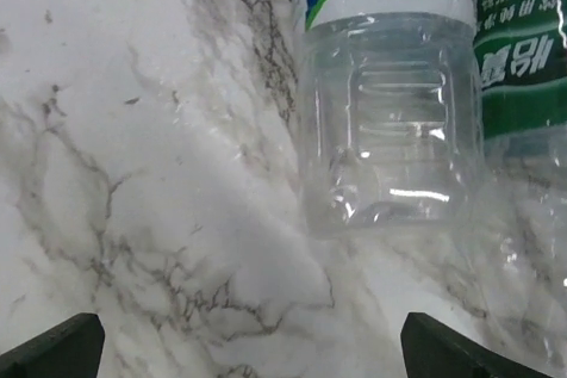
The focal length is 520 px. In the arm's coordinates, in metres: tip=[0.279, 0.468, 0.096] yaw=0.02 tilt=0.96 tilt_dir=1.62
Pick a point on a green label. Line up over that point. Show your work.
Green label: pixel (560, 41)
Spot straight below the gripper: (261, 316)
Offset right in the picture ≈ 0.102 m
Offset up in the picture ≈ 0.091 m
Picture right, in the arm's axes = (cos(yaw), sin(yaw)) = (cos(0.02), sin(0.02)) = (1.000, 0.020)
Picture up, in the arm's axes = (-sin(yaw), cos(yaw)) = (-0.020, 1.000)
Move = offset right × picture right + offset up × picture up = 0.102 × (1.000, 0.020) + 0.091 × (-0.020, 1.000) = (0.100, 0.093) m
Target = tip + move = (0.279, 0.468) + (0.100, 0.093) = (0.379, 0.561) m
Distance to move = √(0.100² + 0.093²) = 0.137 m
Lined up already (within 0.02 m)? 0.137 ≥ 0.02, so no
